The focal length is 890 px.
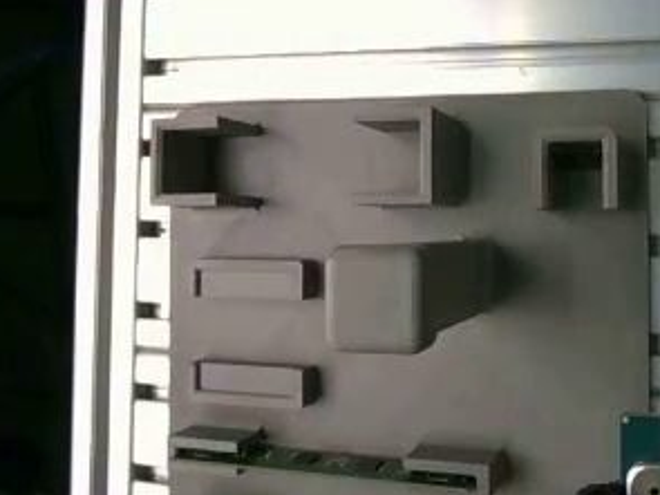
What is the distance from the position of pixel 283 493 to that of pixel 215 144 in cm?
14.1

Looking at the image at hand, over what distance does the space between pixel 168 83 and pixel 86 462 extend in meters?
0.16

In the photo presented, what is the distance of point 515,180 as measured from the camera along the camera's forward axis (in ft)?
1.06

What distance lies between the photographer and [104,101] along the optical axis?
382mm

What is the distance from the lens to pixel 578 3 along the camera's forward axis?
12.40 inches

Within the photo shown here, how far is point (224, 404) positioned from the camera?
35.7cm

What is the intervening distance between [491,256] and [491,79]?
67 mm

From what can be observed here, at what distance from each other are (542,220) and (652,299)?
0.155 feet

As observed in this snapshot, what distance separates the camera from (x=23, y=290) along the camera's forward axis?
145.0cm

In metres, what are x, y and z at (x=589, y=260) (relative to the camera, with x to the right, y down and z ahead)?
(0.093, 0.005, 0.314)

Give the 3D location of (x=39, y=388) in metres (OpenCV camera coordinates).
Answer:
(-0.461, 0.222, 1.445)

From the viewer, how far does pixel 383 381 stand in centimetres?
34.0

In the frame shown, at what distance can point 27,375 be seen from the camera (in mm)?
1453

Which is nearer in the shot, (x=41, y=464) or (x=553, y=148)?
(x=553, y=148)

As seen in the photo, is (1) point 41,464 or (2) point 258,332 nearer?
(2) point 258,332

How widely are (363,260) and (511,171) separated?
12.2 cm

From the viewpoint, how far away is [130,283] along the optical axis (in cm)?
37.9

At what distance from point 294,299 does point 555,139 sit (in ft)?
0.40

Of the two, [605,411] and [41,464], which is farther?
[41,464]

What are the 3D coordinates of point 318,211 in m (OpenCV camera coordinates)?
(-0.004, -0.014, 0.346)

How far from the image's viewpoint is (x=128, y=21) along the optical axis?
1.246 feet
